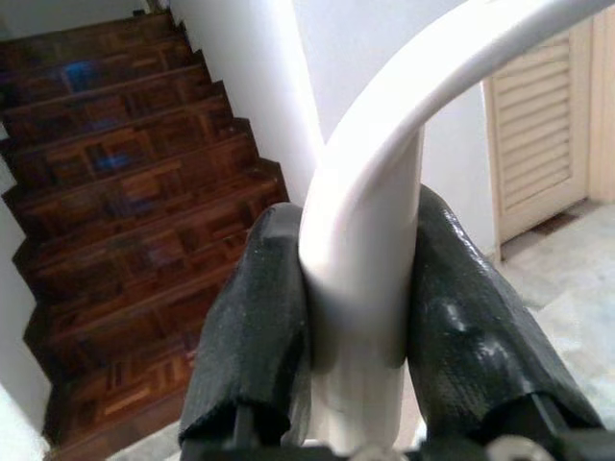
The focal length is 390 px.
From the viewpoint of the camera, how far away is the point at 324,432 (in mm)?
84

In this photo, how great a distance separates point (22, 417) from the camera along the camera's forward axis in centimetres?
84.9

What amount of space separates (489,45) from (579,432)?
0.075 metres

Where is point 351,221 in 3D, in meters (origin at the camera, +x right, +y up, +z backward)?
(0.007, 0.000, -0.059)

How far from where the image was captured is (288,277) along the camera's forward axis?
0.064m

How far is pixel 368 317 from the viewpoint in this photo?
6.7 cm

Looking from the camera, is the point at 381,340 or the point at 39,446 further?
the point at 39,446

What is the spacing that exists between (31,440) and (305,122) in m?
0.975

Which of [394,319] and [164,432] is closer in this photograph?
[394,319]

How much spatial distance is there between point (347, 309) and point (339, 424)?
3.3cm

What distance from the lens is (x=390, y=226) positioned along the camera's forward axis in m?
0.060

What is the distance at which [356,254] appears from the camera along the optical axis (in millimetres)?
61

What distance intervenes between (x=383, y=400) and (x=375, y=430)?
0.035 feet

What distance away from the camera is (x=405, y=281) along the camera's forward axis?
66 millimetres

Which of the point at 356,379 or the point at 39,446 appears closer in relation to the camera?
the point at 356,379

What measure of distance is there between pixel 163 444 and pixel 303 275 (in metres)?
1.120

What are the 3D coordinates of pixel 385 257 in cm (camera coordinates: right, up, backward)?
(1.3, -0.6, -6.2)

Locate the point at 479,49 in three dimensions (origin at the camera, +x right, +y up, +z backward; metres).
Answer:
(0.033, 0.033, -0.074)

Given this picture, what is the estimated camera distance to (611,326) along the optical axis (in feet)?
3.322

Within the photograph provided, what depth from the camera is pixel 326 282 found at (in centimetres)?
6.5
